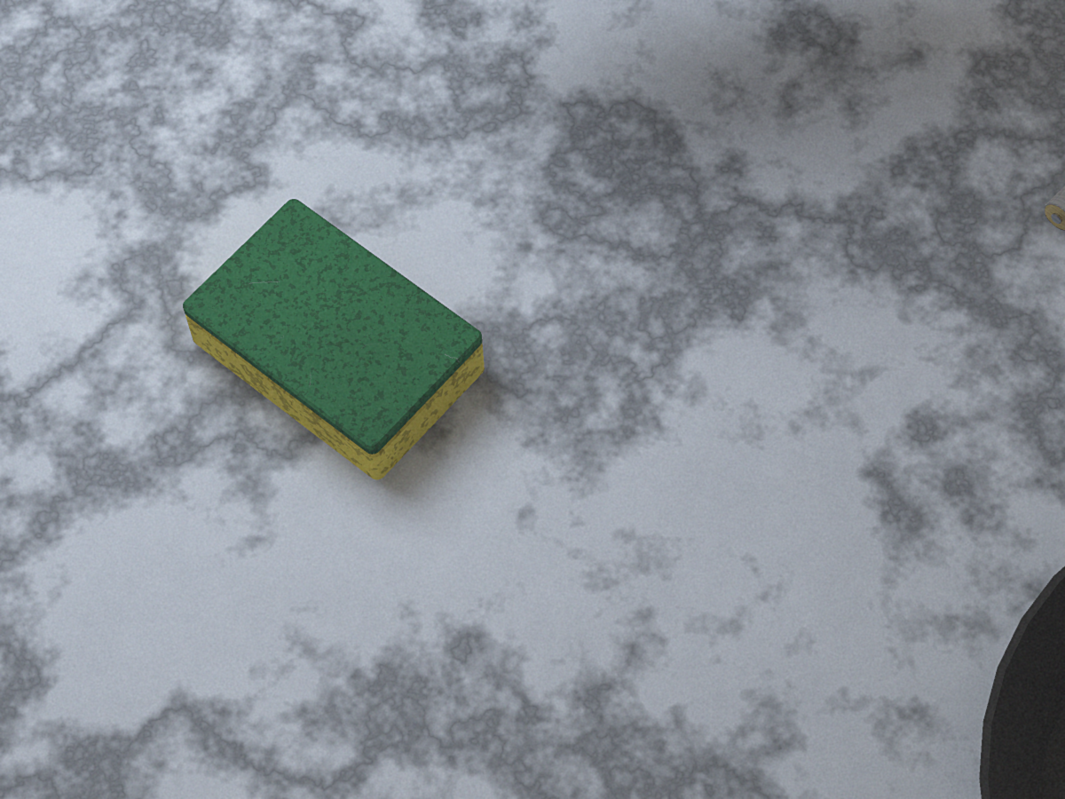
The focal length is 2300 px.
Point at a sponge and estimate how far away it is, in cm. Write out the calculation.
Location: (335, 337)
Edges: (231, 256), (440, 416)
Span in the image = sqrt((440 - 231)^2 + (416 - 256)^2) = 263 px
Real span ≈ 10.5 cm
Depth = focal length * real span / span in the image = 2300 * 10.5 / 263 = 91.8 cm
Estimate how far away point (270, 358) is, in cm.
88.6
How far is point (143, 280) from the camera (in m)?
0.94
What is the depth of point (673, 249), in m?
0.94
